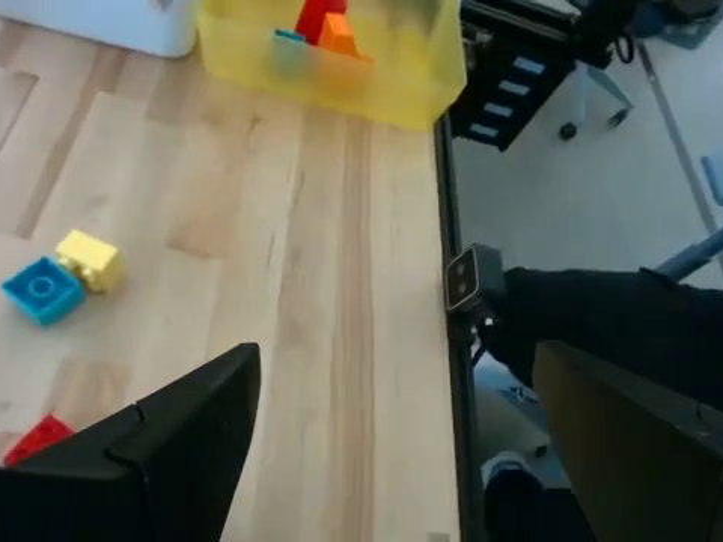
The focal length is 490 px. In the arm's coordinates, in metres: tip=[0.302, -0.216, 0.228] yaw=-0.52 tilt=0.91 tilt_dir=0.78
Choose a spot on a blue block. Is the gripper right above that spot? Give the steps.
Blue block: at (44, 291)
Going straight down, the gripper lands at: (253, 483)
Error right in the picture ≈ -0.145 m
Error up in the picture ≈ 0.106 m
Picture right, in the arm's axes = (cos(yaw), sin(yaw)) = (cos(-0.52), sin(-0.52)) = (0.868, -0.497)
Picture up, in the arm's axes = (-sin(yaw), cos(yaw)) = (0.497, 0.868)
Move = error right × picture right + error up × picture up = -0.145 × (0.868, -0.497) + 0.106 × (0.497, 0.868) = (-0.073, 0.164) m
New position = tip + move = (0.302, -0.216) + (-0.073, 0.164) = (0.229, -0.052) m
Distance to move = √((-0.073)² + 0.164²) = 0.180 m
Lined up (within 0.02 m)? 0.180 ≥ 0.02, so no
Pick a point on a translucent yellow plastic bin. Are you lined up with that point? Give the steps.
Translucent yellow plastic bin: at (399, 89)
Going straight down, the gripper lands at: (253, 483)
Error right in the picture ≈ 0.098 m
Error up in the picture ≈ 0.346 m
Picture right, in the arm's axes = (cos(yaw), sin(yaw)) = (cos(-0.52), sin(-0.52)) = (0.868, -0.497)
Picture up, in the arm's axes = (-sin(yaw), cos(yaw)) = (0.497, 0.868)
Move = error right × picture right + error up × picture up = 0.098 × (0.868, -0.497) + 0.346 × (0.497, 0.868) = (0.257, 0.252) m
New position = tip + move = (0.302, -0.216) + (0.257, 0.252) = (0.559, 0.036) m
Distance to move = √(0.257² + 0.252²) = 0.360 m
Lined up (within 0.02 m)? 0.360 ≥ 0.02, so no
